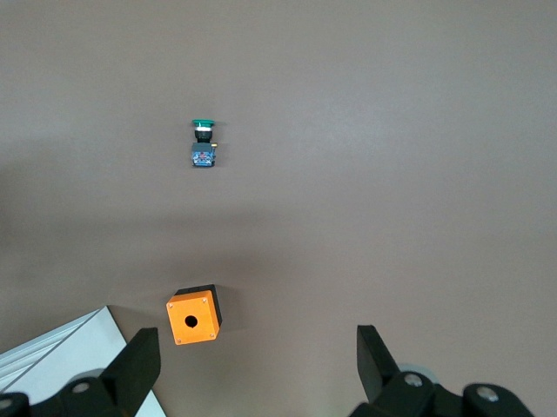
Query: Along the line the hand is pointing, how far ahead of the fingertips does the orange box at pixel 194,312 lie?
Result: 39.4 cm from the fingertips.
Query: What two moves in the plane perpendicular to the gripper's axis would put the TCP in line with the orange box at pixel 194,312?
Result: It's 13.2 cm to the left and 16.2 cm down in the gripper's frame.
